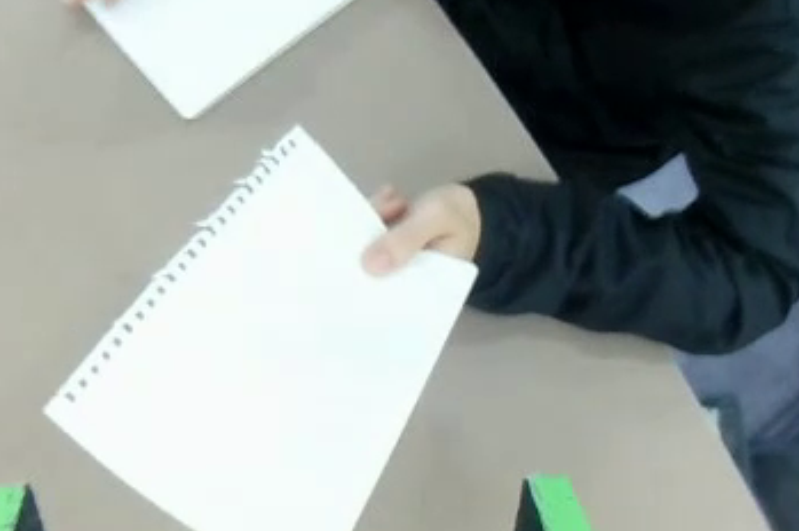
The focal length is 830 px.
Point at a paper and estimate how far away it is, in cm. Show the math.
Location: (248, 399)
Endpoints: (165, 267), (392, 449)
Size in the image = √((392 - 165)² + (449 - 267)²) = 291 px
Physical size ≈ 13.6 cm
Distance from the camera = focal length · physical size / size in the image = 830 · 13.6 / 291 = 38.8 cm
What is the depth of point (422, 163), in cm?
59.6
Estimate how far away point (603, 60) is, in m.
0.639
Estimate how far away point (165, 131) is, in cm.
59.0
